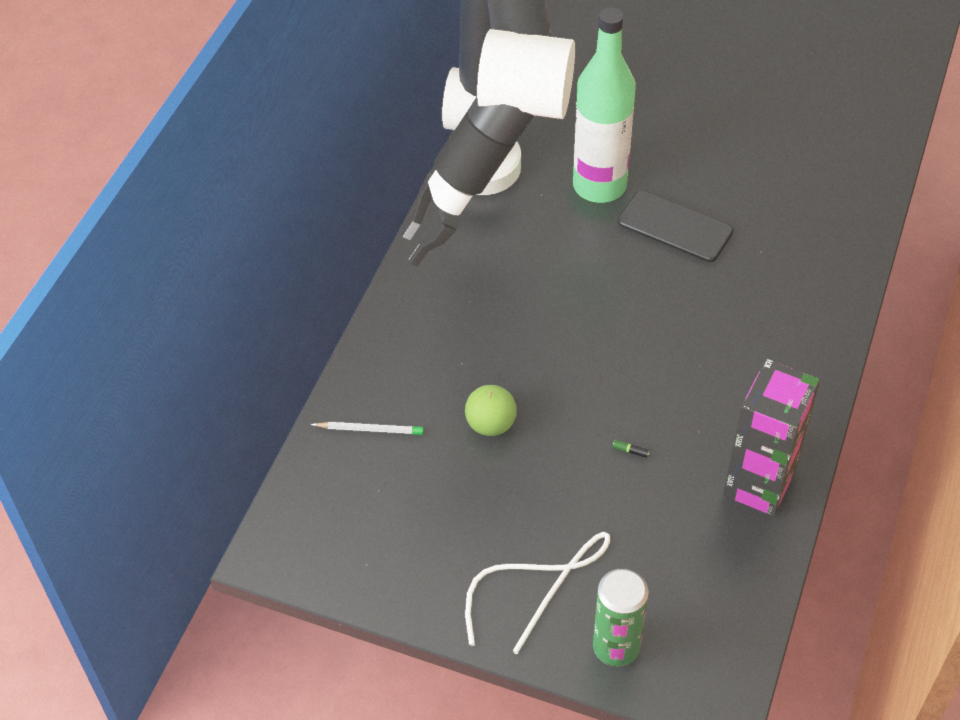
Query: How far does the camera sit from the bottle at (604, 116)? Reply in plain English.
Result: I'd say 202 cm.
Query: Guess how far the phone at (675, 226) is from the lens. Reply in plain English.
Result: Close to 211 cm.
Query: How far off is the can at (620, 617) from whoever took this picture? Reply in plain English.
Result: It's about 163 cm away.
